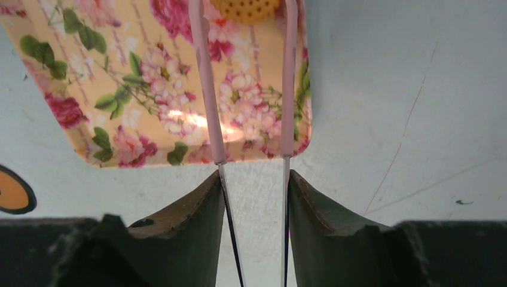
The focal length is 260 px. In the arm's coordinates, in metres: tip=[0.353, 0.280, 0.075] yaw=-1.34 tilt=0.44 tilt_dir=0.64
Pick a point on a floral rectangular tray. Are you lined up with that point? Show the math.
Floral rectangular tray: at (106, 51)
Going straight down, the gripper lands at: (269, 128)
Gap right in the picture ≈ -0.126 m
Gap up in the picture ≈ 0.059 m
Picture right, in the arm's axes = (cos(yaw), sin(yaw)) = (cos(-1.34), sin(-1.34)) = (0.229, -0.973)
Picture up, in the arm's axes = (-sin(yaw), cos(yaw)) = (0.973, 0.229)
Move = gap right × picture right + gap up × picture up = -0.126 × (0.229, -0.973) + 0.059 × (0.973, 0.229) = (0.029, 0.136) m
New position = tip + move = (0.353, 0.280) + (0.029, 0.136) = (0.382, 0.416) m
Length of the move = √(0.029² + 0.136²) = 0.139 m
Lined up (within 0.02 m)? 0.139 ≥ 0.02, so no
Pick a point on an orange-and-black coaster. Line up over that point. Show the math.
Orange-and-black coaster: at (18, 201)
Going straight down, the gripper lands at: (269, 128)
Gap right in the picture ≈ -0.311 m
Gap up in the picture ≈ -0.120 m
Picture right, in the arm's axes = (cos(yaw), sin(yaw)) = (cos(-1.34), sin(-1.34)) = (0.229, -0.973)
Picture up, in the arm's axes = (-sin(yaw), cos(yaw)) = (0.973, 0.229)
Move = gap right × picture right + gap up × picture up = -0.311 × (0.229, -0.973) + (-0.120) × (0.973, 0.229) = (-0.188, 0.275) m
New position = tip + move = (0.353, 0.280) + (-0.188, 0.275) = (0.165, 0.555) m
Length of the move = √((-0.188)² + 0.275²) = 0.333 m
Lined up already (within 0.02 m)? 0.333 ≥ 0.02, so no
